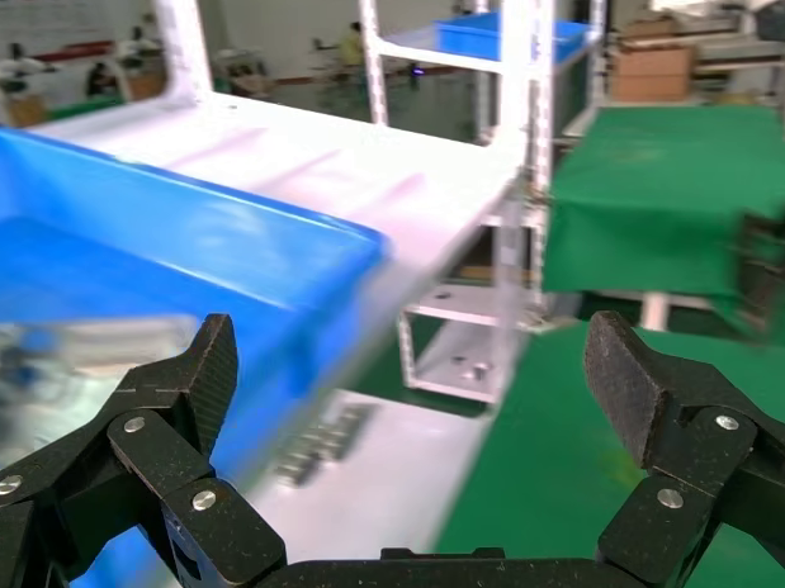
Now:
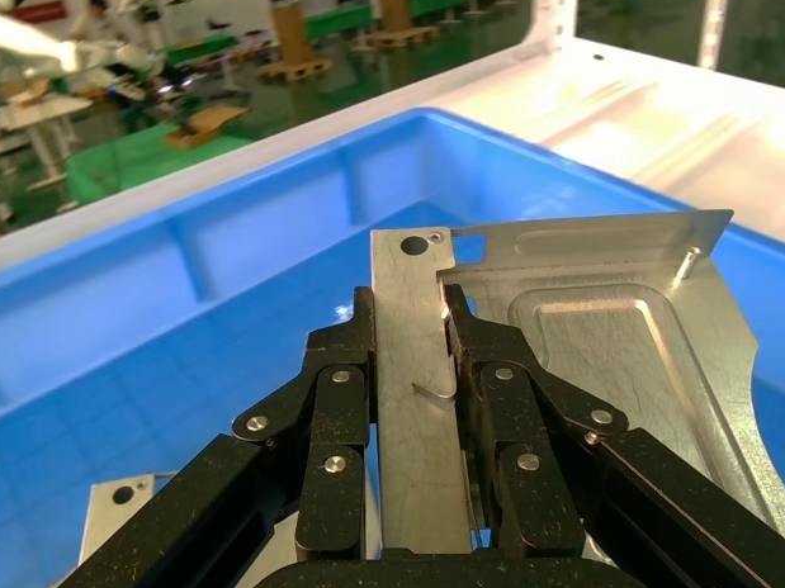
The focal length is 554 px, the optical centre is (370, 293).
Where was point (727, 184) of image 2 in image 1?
[304, 186]
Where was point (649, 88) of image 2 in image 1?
[270, 127]
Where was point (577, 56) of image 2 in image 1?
[216, 107]
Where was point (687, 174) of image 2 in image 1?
[273, 179]
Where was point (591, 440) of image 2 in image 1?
on the gripper
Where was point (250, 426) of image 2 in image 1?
on the gripper
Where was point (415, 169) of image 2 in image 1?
[0, 183]
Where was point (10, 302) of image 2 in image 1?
out of view
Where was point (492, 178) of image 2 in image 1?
[58, 179]
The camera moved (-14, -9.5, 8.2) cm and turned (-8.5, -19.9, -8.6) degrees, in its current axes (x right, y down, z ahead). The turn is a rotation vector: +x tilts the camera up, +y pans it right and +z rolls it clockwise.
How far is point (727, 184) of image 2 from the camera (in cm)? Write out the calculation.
Match in image 1: (304, 186)
Lens distortion: small
Without the rotation = (304, 186) rotated by (8.5, 19.9, 8.6) degrees = (525, 99)
Disparity in x = 525 − 727 = -202 px
Pixels from centre = 525 − 370 = 155 px
Depth = (focal length × move right − pixels from centre × move ahead) ÷ disparity = (554 × (-14) − 155 × 8.2) ÷ (-202) = (-7756 − 1271) ÷ (-202) = -9027 ÷ (-202) = 44.7 cm
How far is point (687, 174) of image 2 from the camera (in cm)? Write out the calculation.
Match in image 1: (273, 179)
Lens distortion: small
Without the rotation = (273, 179) rotated by (8.5, 19.9, 8.6) degrees = (493, 89)
Disparity in x = 493 − 687 = -194 px
Pixels from centre = 493 − 370 = 123 px
Depth = (focal length × move right − pixels from centre × move ahead) ÷ disparity = (554 × (-14) − 123 × 8.2) ÷ (-194) = (-7756 − 1008.6) ÷ (-194) = -8764.6 ÷ (-194) = 45.2 cm
